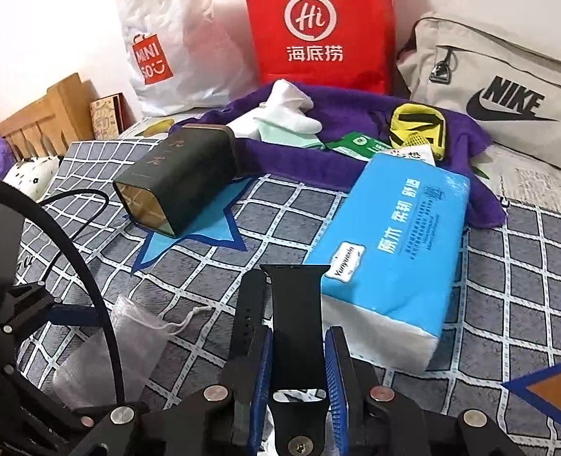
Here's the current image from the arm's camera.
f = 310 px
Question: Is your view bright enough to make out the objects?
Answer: Yes, the scene is brightly lit and the main objects are easy to make out.

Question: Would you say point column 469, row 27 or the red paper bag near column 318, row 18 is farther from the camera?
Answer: The red paper bag near column 318, row 18

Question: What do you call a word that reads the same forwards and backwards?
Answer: A palindrome.

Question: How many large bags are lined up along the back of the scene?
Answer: Three bags.

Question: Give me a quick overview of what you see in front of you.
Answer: I'm looking at a grey surface covered in a checked fabric, with a dark box, a blue and white package and a purple cloth holding several small items. Bags stand along the back, and my gripper is at the bottom with a black strap-like item between its blue-edged fingers.

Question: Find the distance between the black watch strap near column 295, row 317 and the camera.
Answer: 12.3 centimetres

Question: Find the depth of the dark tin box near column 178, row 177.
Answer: 27.3 centimetres

